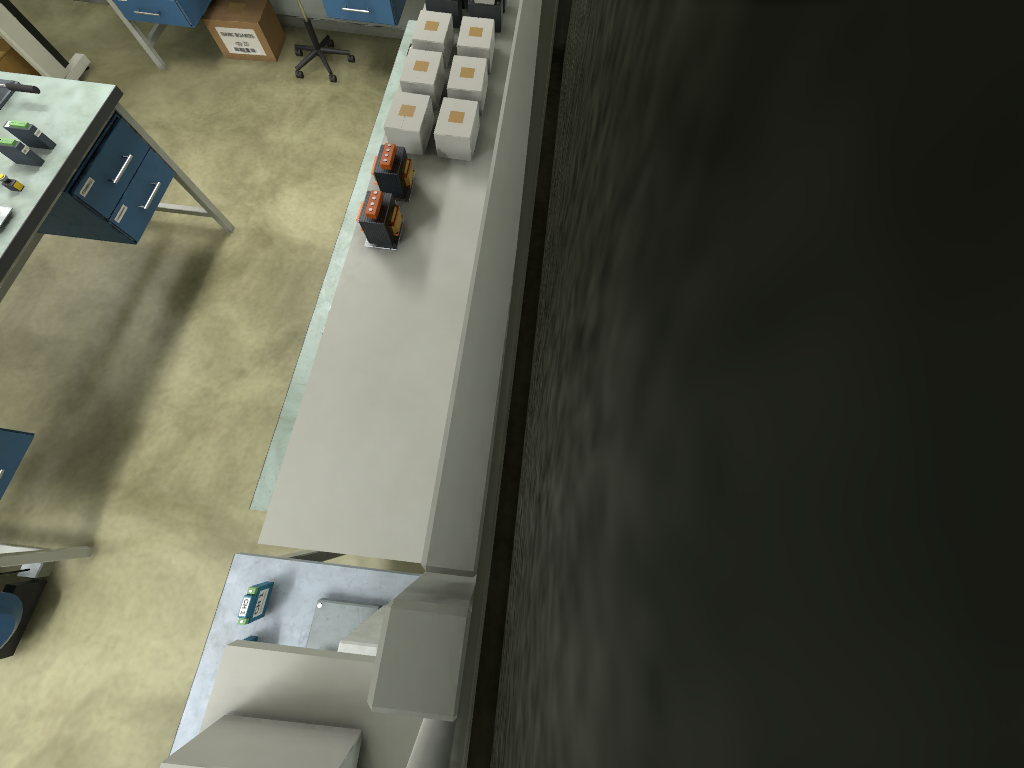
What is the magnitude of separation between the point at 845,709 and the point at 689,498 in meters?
0.099

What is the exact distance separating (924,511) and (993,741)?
0.042 m

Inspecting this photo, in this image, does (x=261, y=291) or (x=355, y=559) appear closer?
(x=355, y=559)

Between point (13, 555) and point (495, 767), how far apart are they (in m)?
2.058

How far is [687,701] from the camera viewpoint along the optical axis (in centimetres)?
17.5

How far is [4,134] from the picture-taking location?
1510 mm

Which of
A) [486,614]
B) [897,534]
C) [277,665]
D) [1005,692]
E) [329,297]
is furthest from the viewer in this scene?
[486,614]

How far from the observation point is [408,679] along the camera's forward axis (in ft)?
0.488

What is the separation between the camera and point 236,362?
212.6cm

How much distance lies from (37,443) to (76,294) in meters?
0.900

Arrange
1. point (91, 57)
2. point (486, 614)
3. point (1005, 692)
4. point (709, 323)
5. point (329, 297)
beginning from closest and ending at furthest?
point (1005, 692) → point (709, 323) → point (329, 297) → point (486, 614) → point (91, 57)

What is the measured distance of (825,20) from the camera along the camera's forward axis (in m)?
0.139

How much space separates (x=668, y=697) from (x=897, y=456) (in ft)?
0.574

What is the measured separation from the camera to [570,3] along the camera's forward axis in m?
2.745

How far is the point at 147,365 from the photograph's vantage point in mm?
2101

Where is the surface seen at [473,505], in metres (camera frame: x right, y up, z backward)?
(-0.019, -0.059, -0.180)

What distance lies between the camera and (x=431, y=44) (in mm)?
790

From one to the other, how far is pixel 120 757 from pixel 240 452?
1282mm

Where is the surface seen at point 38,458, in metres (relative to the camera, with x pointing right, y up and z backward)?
(-2.442, -0.384, -1.921)

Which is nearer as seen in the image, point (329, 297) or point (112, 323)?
point (329, 297)

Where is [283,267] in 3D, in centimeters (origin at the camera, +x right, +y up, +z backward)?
(-143.4, 73.1, -233.7)

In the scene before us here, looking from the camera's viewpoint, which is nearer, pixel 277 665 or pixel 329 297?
pixel 277 665

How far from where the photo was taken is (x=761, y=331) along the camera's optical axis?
0.154 meters
